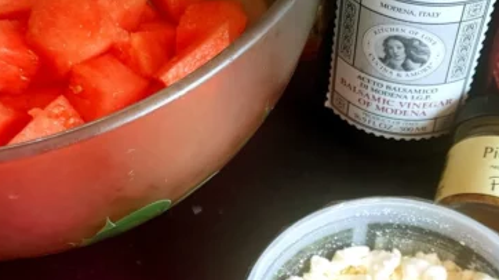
I'd like to know the distance between the chunk of watermelon @ column 70, row 28 and the clear plastic container @ column 408, row 240.
A. 15.2 centimeters
B. 25.8 centimeters
A
